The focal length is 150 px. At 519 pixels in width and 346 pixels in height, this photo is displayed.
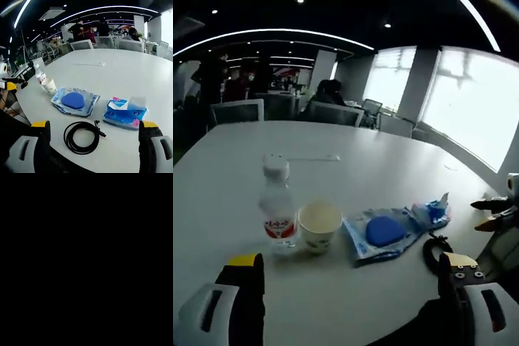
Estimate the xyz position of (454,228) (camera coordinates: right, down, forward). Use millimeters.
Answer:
(335, 170, 365)

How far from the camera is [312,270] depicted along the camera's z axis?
23.5cm

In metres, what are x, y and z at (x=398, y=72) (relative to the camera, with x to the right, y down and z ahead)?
(1.243, -2.580, 3.105)

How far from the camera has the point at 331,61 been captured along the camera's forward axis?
462.9cm

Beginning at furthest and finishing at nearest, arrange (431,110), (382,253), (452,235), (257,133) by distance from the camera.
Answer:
1. (431,110)
2. (257,133)
3. (452,235)
4. (382,253)

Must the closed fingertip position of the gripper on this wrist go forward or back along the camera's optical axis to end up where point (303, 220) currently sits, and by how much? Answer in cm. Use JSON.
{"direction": "forward", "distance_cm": 12.0}

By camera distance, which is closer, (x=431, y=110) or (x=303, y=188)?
(x=303, y=188)

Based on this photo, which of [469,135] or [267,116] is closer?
[267,116]

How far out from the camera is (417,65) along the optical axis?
2.46 m

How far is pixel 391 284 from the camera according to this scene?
22.5cm

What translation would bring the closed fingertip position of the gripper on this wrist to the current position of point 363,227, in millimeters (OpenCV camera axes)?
(29, 62, 206)

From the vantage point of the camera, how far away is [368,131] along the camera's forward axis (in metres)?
1.05

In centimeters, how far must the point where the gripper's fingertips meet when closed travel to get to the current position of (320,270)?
17.6

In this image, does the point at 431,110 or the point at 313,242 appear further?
the point at 431,110

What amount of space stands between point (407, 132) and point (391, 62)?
3.13 meters

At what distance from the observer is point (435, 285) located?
217mm

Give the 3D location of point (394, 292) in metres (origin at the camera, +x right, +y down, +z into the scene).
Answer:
(0.086, 0.221, 0.210)

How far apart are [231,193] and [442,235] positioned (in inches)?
23.92

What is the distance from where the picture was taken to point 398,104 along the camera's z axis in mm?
3264

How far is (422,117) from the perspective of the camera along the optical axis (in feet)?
8.84

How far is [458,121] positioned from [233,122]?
294.7cm

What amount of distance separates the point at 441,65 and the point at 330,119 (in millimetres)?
2644

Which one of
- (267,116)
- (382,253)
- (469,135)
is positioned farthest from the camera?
(469,135)

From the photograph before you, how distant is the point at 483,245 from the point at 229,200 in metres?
0.79

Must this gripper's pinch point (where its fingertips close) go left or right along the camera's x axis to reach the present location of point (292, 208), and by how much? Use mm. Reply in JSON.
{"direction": "left", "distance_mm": 86}

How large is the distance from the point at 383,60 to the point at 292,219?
4.92 m

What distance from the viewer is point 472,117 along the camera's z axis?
1.67 metres
